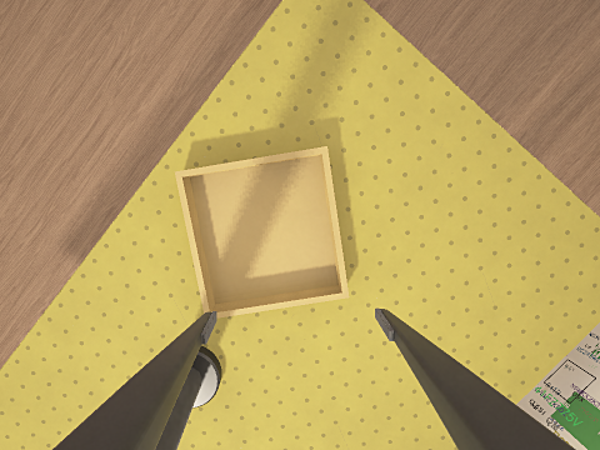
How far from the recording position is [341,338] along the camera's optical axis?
19.78 inches

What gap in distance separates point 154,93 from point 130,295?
94.6 cm

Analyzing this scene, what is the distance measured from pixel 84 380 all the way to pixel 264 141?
433mm

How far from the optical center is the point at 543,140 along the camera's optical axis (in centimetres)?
127.4

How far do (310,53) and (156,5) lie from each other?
1011 millimetres

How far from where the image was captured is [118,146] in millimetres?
1214

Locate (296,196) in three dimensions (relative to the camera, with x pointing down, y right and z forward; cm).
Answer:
(-3.8, -0.6, 46.8)

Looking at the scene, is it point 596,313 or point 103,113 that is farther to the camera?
point 103,113

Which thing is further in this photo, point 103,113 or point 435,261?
point 103,113

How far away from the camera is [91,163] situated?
1.218 metres

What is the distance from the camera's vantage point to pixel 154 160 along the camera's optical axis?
122.6 centimetres

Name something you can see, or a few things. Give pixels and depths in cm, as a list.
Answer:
- tray (264, 233): 47.3 cm

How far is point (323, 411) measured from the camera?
518 mm

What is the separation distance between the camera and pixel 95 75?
1.177 m

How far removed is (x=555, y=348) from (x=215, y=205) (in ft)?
1.717

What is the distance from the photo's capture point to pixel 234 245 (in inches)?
18.65

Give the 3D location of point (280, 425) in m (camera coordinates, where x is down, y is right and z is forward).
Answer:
(0.299, -0.031, 0.519)

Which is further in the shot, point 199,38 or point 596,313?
point 199,38
